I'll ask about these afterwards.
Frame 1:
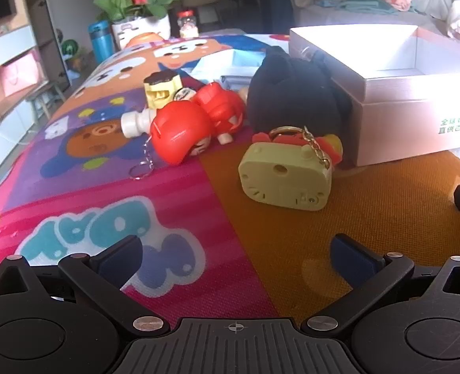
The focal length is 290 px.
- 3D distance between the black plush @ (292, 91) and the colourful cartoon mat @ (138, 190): 13 cm.
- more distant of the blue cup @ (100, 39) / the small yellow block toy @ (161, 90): The blue cup.
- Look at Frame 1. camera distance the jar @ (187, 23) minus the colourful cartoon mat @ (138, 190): 91 cm.
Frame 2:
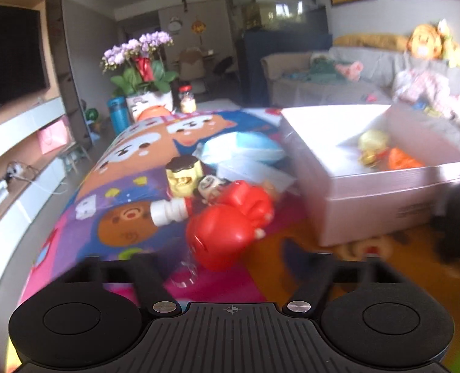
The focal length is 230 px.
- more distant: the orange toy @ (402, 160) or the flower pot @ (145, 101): The flower pot.
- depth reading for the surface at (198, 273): 18 cm.
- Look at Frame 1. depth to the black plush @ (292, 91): 18 cm.
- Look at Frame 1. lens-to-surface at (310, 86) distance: 18 cm.
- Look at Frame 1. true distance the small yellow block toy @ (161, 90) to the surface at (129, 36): 84 cm.
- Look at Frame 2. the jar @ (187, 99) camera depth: 116 cm.
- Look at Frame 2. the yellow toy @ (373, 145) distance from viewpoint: 28 cm.
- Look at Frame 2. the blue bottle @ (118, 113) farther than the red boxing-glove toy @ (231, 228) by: 52 cm.
